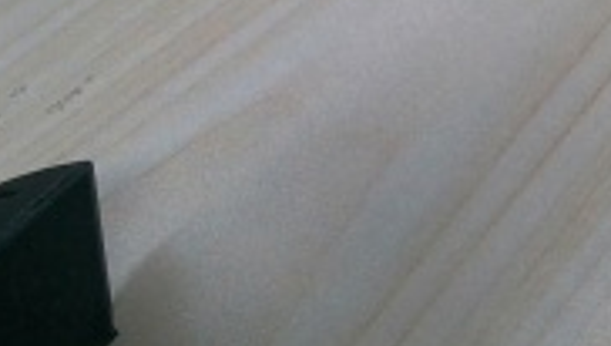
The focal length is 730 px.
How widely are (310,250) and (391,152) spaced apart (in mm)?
19

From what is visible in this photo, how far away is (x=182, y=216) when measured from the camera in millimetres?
109

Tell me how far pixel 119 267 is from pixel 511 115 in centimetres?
6.2

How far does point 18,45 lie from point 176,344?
5.8cm

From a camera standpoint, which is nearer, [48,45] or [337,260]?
[337,260]

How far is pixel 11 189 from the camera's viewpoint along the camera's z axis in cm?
8.1

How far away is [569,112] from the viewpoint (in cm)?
10.8

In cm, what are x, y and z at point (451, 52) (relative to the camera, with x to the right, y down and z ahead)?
(2.4, -2.0, 11.5)

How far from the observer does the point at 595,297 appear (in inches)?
3.82

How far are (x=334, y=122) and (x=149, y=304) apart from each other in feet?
0.122

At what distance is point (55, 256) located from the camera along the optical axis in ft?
0.252

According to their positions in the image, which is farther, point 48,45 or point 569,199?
point 48,45

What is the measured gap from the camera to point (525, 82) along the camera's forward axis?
0.111 m

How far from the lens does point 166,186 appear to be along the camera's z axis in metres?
0.112

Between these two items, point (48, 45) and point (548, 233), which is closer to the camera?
point (548, 233)

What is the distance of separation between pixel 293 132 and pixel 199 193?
0.017m

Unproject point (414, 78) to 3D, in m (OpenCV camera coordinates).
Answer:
(0.017, -0.015, 0.114)

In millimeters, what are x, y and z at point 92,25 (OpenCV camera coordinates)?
(-35, -25, 125)

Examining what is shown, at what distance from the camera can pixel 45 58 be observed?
12.3 cm

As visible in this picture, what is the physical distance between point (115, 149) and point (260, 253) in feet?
0.093

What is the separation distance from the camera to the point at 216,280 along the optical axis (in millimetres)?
105
